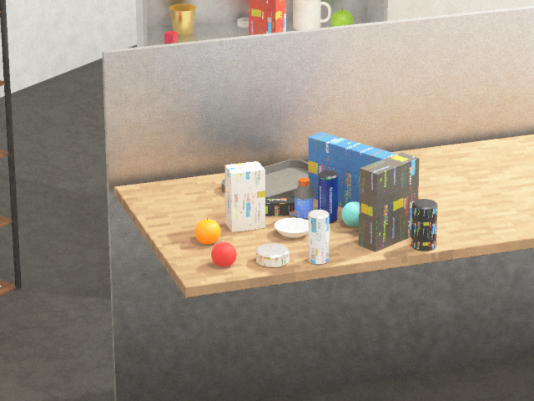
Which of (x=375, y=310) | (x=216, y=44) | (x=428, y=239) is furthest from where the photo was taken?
(x=375, y=310)

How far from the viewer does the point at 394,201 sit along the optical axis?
5201mm

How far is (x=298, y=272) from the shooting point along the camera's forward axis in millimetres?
5096

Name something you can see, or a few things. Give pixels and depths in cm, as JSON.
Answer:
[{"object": "can", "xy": [424, 225], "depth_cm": 517.6}]

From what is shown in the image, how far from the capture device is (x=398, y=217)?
5.231m

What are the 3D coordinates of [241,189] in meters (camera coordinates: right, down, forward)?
(-0.067, -0.030, 5.286)

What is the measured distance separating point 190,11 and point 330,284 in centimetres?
108.5

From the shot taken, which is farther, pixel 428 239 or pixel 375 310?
pixel 375 310

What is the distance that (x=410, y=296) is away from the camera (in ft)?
20.025

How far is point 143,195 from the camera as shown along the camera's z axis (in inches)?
219.26

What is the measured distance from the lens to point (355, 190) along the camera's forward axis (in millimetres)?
5432

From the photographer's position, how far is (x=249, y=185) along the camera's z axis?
17.352 feet

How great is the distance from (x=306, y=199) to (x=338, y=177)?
0.148 m

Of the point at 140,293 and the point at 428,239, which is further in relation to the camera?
the point at 140,293

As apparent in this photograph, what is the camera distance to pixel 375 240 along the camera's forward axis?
5190mm

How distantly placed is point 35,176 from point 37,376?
167.6cm

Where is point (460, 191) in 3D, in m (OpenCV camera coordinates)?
(0.535, -0.024, 5.584)

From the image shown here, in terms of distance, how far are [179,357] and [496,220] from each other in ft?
3.600
